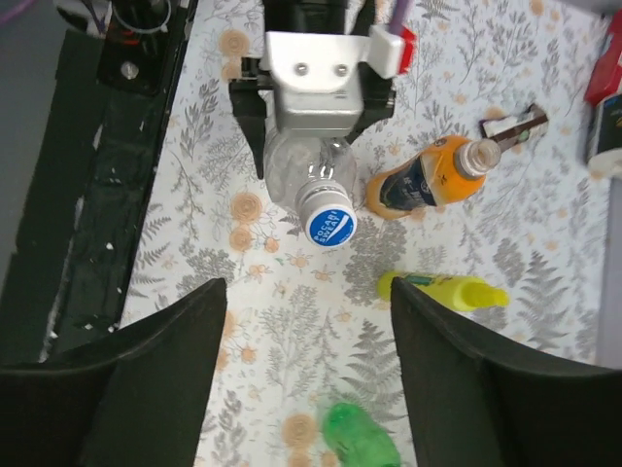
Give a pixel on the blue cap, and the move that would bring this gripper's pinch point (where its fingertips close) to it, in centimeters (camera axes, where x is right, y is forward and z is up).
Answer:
(330,222), offset (1.2, 5.8, 2.7)

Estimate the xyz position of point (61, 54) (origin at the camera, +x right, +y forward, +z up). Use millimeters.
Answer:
(-293, 443, 214)

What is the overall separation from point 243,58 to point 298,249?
258mm

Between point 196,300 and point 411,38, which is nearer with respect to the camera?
point 196,300

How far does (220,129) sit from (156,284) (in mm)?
206

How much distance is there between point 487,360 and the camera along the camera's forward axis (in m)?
0.072

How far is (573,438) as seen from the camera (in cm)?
5.0

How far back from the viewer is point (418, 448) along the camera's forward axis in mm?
110

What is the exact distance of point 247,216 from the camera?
1.586 ft

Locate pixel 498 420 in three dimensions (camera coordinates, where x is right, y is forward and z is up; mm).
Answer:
(31, 63, -30)

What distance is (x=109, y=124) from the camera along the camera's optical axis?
452 millimetres

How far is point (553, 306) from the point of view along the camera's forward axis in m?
0.593

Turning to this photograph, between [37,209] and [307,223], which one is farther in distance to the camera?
[37,209]

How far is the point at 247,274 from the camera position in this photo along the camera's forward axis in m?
0.478

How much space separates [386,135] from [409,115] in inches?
2.00

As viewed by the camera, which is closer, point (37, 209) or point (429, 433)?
point (429, 433)

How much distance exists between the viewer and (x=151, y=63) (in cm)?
46.5

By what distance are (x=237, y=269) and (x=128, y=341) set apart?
395 millimetres
